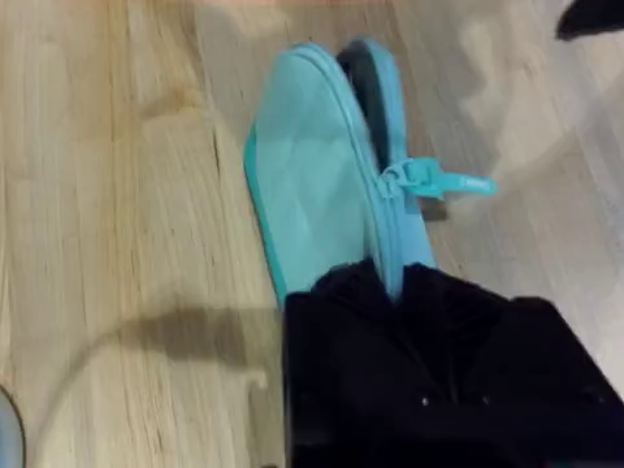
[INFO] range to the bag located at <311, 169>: 21.0 cm
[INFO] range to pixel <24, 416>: 25.8 cm
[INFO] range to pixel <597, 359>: 28.0 cm
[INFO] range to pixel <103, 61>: 31.4 cm
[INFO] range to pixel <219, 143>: 30.3 cm
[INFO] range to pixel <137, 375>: 26.6 cm
